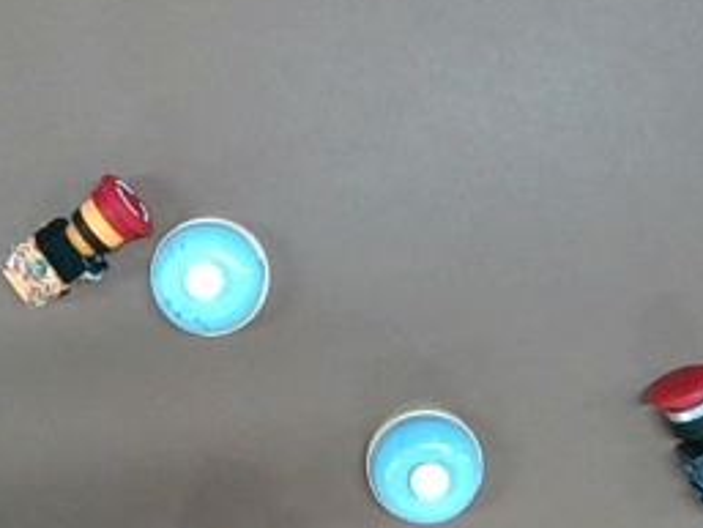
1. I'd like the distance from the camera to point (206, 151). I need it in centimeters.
57.4 cm
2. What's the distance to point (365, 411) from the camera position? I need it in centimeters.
58.5 cm
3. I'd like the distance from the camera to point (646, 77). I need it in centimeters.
57.1 cm
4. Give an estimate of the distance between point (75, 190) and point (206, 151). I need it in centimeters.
7.5 cm
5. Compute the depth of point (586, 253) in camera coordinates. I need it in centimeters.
57.9 cm
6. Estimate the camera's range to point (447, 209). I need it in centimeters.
57.7 cm
